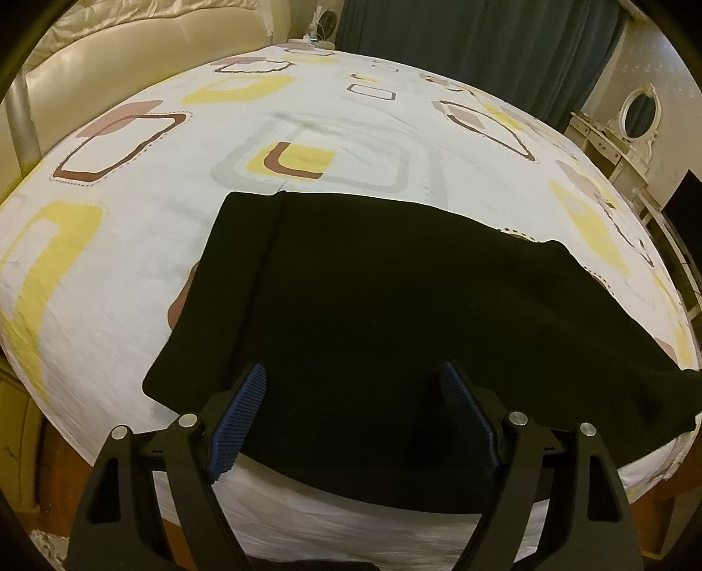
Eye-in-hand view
From the viewpoint of this photo, the black pants at (x=395, y=308) is 15.1 centimetres away.
Pixel (x=498, y=240) sits 19.3 centimetres from the camera.
For the patterned bedsheet at (x=132, y=272) versus pixel (x=355, y=383), the deeper object is the patterned bedsheet at (x=132, y=272).
Pixel (x=264, y=81) lies at roughly 44.8 centimetres from the camera.
From the black pants at (x=395, y=308) to pixel (x=428, y=428) it is 6.9 centimetres.
Pixel (x=428, y=428) has a depth from the camera of 11.9 centimetres.
The z-distance from the camera to pixel (x=366, y=287) is 15.4 centimetres.
Pixel (x=307, y=496) lies at roughly 10.4 centimetres from the camera.
